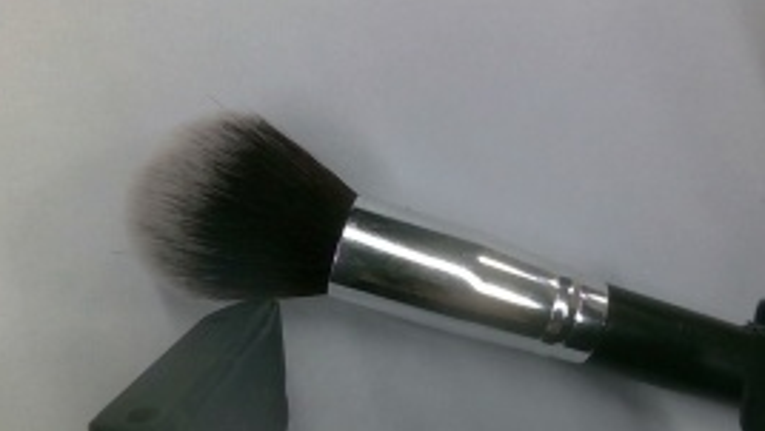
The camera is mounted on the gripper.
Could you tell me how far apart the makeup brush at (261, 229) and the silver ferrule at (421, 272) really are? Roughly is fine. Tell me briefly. About 0.03 metres, straight-line.
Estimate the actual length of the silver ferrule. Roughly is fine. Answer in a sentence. My estimate is 0.05 metres.
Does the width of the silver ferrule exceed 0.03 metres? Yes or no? no
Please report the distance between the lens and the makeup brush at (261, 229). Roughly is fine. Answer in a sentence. I'd say 0.11 metres.
